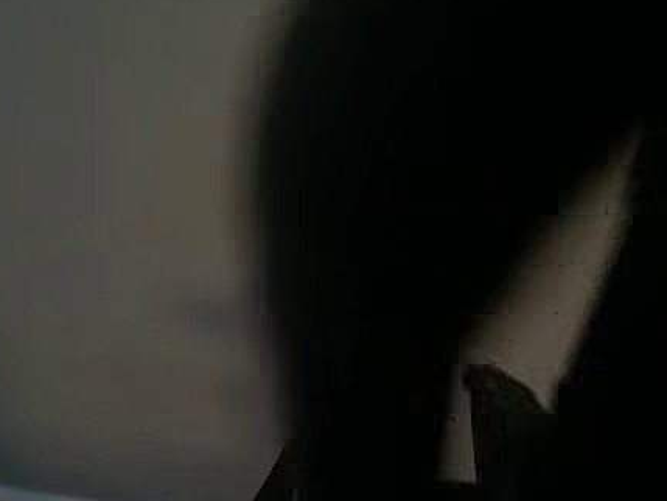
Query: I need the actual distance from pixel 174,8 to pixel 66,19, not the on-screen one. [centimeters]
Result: 4.7 cm
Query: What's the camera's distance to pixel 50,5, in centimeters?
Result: 25.9 cm
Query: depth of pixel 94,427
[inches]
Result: 20.4 in
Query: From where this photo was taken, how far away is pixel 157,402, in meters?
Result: 0.470 m
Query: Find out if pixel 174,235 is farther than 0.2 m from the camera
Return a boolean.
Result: true
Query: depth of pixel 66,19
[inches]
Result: 10.3 in
